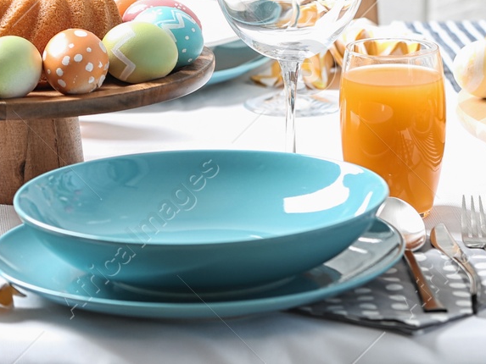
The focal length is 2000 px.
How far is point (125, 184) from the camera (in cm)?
139.7
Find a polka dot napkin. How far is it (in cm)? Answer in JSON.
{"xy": [447, 286], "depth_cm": 133.1}
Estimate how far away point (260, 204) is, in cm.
139.0
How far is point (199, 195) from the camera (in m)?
1.399
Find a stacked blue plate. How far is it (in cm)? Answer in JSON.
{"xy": [198, 232], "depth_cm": 135.6}
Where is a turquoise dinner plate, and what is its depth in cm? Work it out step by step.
Location: (187, 305)
Endpoints: (8, 280), (399, 256)
Size in the image = sqrt((399 - 8)**2 + (280 - 256)**2) = 392 px
Physical size ~ 25.2 cm
Distance = focal length * physical size / size in the image = 2000 * 25.2 / 392 = 128.6 cm
